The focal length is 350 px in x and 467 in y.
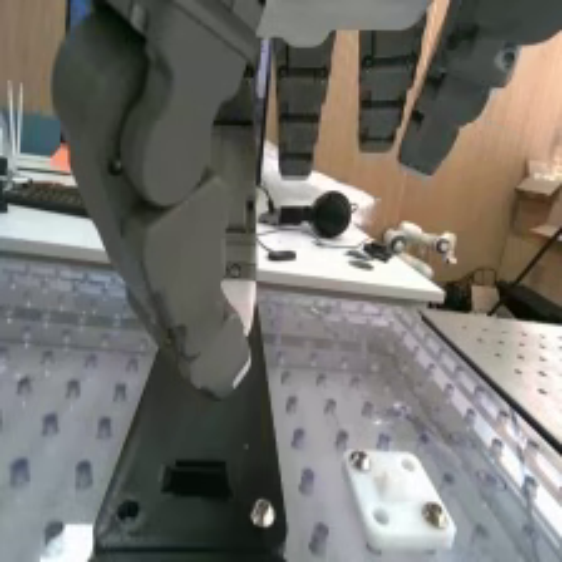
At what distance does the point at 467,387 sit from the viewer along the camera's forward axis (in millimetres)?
260

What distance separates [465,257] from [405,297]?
2569 millimetres

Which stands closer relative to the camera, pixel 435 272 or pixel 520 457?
pixel 520 457

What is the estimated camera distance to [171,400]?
180mm

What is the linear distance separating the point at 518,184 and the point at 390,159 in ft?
3.904

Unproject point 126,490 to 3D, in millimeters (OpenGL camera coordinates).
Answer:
(-61, -62, -132)

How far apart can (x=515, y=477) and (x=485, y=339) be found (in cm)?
18.8

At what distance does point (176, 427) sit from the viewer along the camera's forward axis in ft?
0.539

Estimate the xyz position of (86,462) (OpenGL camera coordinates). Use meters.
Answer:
(-0.087, -0.061, -0.150)

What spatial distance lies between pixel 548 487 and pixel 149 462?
0.205 metres

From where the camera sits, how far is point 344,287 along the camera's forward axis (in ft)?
2.216

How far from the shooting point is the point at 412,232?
8.270 feet

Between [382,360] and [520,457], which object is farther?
[382,360]

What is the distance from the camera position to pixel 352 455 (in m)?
0.168

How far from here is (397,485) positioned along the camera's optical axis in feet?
0.514

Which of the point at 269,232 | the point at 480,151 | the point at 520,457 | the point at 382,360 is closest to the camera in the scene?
the point at 520,457

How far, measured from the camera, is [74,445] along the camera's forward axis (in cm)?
15.7

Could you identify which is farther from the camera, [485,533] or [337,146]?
[337,146]

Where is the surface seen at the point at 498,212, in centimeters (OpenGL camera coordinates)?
(179.2, 43.1, -286.8)

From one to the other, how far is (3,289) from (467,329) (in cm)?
43.3

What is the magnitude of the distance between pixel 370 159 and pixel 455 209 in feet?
2.788

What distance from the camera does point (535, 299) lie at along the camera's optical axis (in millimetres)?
2193

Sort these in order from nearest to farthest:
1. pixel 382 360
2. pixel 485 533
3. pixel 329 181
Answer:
1. pixel 485 533
2. pixel 382 360
3. pixel 329 181
